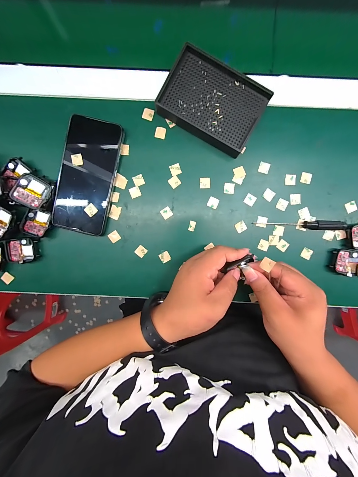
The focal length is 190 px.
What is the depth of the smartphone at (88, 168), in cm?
27.4
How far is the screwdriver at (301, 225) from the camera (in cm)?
27.8
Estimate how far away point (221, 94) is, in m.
0.253
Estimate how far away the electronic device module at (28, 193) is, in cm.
25.9
